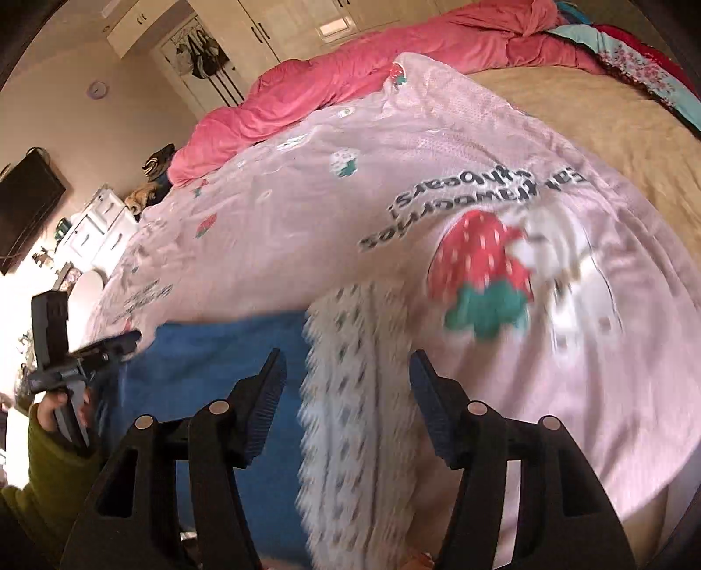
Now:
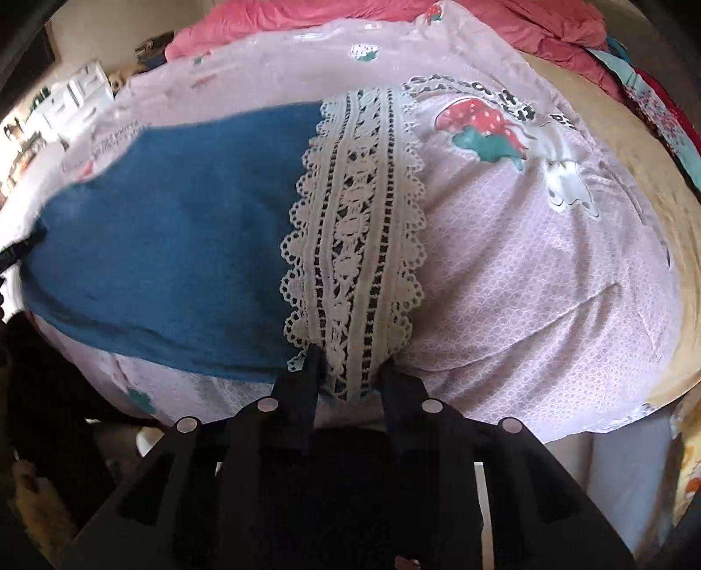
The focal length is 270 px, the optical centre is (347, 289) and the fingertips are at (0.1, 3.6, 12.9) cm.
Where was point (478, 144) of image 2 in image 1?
[474, 309]
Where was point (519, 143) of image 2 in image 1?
[524, 269]
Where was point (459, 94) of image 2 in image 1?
[449, 210]
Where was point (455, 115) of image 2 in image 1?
[448, 256]
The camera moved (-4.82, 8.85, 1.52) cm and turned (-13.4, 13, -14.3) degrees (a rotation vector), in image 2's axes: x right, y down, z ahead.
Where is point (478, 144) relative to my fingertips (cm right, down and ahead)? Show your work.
Match in image 1: (474, 309)
Lens distortion: too large to triangulate
Depth: about 14.6 cm
Right of the camera: about 8.7 cm
Down from the camera: about -9.8 cm
Offset = (right, down, depth) - fingertips = (8.7, -9.8, 14.6) - (0.1, 3.6, 12.9) = (8.6, -13.4, 1.7) cm
Between the fingers? no
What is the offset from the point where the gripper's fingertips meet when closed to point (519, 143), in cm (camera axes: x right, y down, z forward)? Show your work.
Match in image 1: (524, 269)
Lens distortion: too large to triangulate
Depth: about 15.3 cm
Right of the camera: about 13.2 cm
Down from the camera: about -11.3 cm
Offset = (right, down, depth) - fingertips = (13.2, -11.3, 15.3) - (0.1, 3.6, 12.9) = (13.1, -14.9, 2.4) cm
Between the fingers? no
